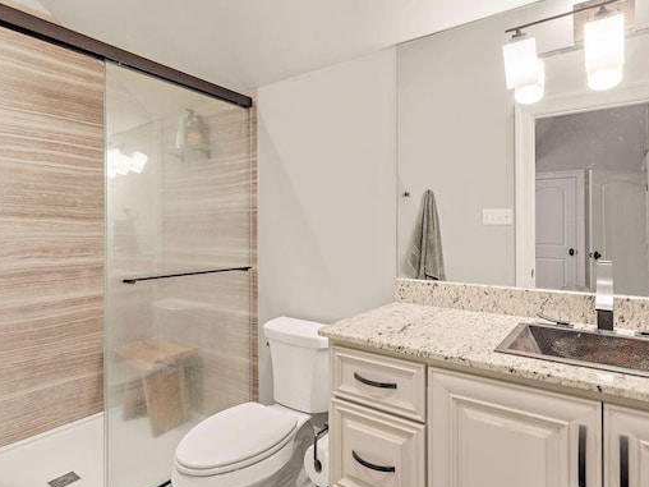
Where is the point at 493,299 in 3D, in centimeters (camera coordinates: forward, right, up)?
(147, 65, -22)

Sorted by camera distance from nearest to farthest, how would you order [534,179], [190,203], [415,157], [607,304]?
[607,304]
[534,179]
[415,157]
[190,203]

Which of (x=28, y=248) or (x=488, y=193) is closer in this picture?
(x=488, y=193)

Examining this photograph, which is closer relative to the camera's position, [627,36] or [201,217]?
[627,36]

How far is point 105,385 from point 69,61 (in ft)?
5.45

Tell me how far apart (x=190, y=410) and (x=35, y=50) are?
1977mm

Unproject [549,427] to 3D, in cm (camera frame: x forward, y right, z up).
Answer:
(90, 54, -44)

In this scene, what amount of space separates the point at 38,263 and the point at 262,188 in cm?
118

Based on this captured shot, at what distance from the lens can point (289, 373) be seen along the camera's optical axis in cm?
188

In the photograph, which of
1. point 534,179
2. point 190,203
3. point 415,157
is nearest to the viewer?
point 534,179

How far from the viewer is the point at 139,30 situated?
216cm

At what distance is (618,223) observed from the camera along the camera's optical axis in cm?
130

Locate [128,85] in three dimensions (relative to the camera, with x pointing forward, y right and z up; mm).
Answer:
(1758, -864, 701)

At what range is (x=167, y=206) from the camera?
1.93 metres

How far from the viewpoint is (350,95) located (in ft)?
6.21

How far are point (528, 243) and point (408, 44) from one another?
39.4 inches

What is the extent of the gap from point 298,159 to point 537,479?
1.70 metres

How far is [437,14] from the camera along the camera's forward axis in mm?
1581

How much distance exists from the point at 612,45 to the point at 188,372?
227 cm

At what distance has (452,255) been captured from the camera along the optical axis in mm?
1598

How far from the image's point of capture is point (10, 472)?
1.86m

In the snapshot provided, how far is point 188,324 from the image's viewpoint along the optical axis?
2056 mm

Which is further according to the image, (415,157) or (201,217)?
(201,217)
